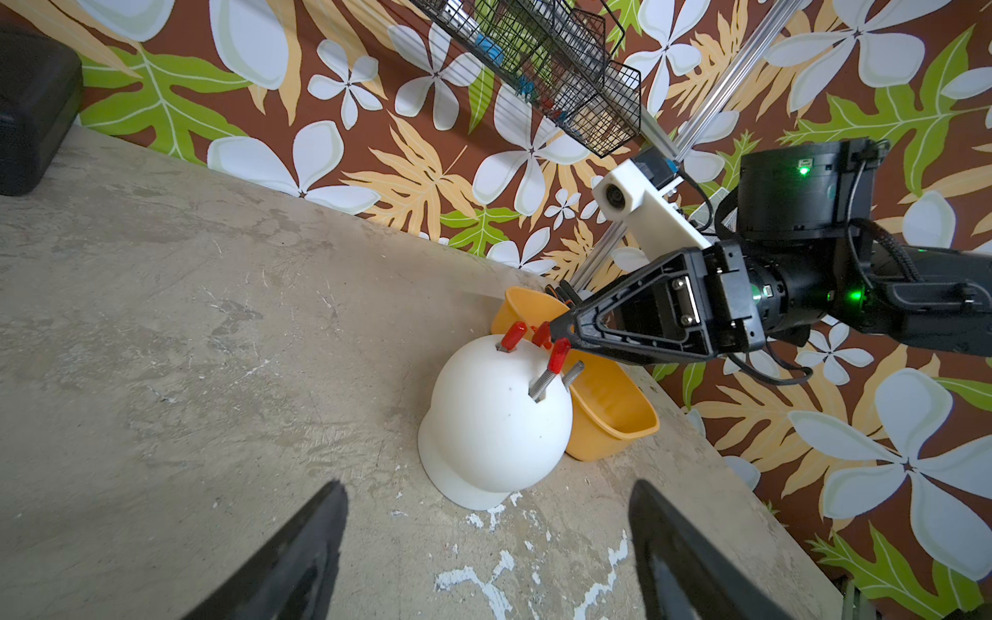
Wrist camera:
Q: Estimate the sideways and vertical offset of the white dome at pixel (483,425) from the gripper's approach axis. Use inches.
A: Left: 0.2 inches, down: 3.5 inches.
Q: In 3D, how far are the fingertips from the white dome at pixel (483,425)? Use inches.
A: Approx. 5.8 inches.
